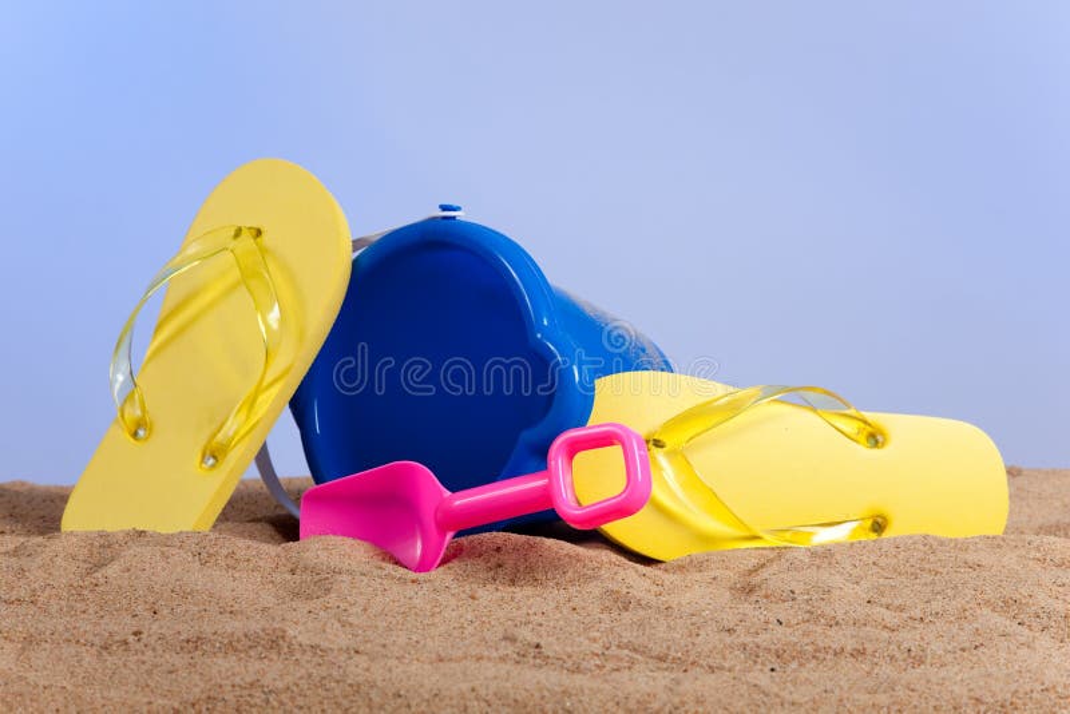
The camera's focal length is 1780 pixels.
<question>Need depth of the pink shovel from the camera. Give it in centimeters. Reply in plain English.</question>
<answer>It's 88.1 centimetres away.</answer>
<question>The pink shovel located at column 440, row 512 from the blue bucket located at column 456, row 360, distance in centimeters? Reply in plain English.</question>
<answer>15.1 centimetres</answer>
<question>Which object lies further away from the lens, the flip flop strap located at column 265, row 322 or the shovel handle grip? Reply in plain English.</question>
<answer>It's the flip flop strap.</answer>
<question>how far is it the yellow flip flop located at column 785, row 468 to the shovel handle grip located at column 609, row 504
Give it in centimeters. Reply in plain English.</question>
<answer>Roughly 15.8 centimetres.</answer>
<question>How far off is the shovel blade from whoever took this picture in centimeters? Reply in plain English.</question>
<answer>92.3 centimetres, roughly.</answer>
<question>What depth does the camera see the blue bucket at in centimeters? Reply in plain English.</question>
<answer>Around 101.2 centimetres.</answer>
